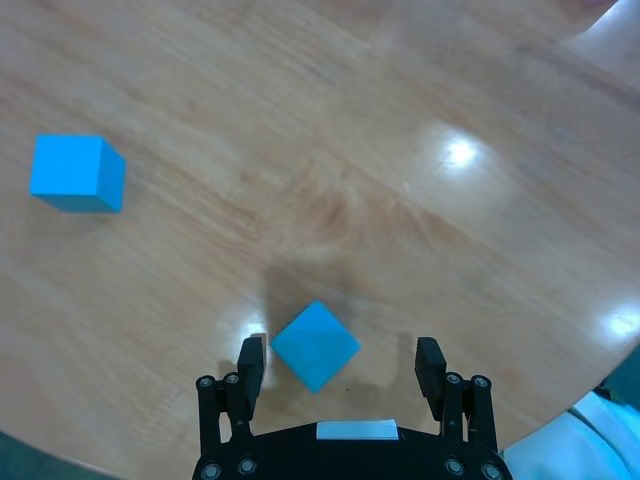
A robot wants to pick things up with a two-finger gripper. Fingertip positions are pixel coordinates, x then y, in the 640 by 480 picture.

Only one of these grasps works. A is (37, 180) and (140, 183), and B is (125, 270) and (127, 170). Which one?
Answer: A

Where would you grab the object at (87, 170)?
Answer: [[72, 249], [123, 121]]

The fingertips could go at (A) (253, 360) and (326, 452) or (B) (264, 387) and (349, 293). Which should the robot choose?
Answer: B

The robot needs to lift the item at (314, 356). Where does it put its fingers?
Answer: [[273, 380], [349, 306]]

